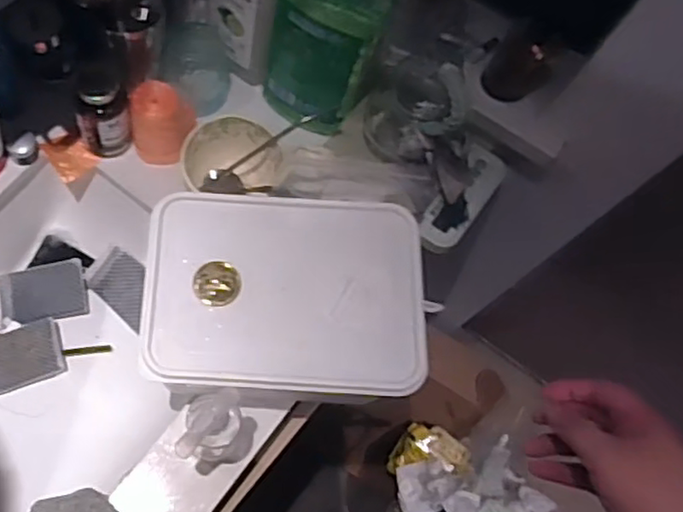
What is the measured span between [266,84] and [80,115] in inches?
8.93

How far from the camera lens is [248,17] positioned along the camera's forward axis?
0.736 metres

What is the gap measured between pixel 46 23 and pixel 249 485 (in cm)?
57.1

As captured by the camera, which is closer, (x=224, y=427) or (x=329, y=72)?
(x=224, y=427)

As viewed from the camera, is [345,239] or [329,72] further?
[329,72]

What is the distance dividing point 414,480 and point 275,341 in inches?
27.11

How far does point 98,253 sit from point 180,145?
8.33 inches

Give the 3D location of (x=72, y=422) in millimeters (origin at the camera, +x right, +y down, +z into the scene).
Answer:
(-326, 204, 748)

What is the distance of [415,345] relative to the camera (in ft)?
1.991

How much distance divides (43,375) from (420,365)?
1.493 ft

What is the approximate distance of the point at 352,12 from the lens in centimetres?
67.2

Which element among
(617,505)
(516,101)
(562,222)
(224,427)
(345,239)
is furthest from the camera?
(562,222)

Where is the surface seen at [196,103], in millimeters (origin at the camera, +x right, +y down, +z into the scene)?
(-171, -180, 761)

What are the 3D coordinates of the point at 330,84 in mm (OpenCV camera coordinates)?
(-15, -187, 738)

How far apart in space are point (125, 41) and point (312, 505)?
1023 mm

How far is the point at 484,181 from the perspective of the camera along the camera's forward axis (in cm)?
82.2

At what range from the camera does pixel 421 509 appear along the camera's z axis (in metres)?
1.164

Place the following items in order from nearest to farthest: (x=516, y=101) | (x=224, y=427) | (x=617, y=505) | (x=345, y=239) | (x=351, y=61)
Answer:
(x=617, y=505), (x=224, y=427), (x=345, y=239), (x=351, y=61), (x=516, y=101)

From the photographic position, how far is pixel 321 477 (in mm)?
1379

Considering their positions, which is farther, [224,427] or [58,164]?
[58,164]

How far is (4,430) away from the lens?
0.737 meters

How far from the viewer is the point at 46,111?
0.769m

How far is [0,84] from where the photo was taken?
2.394ft
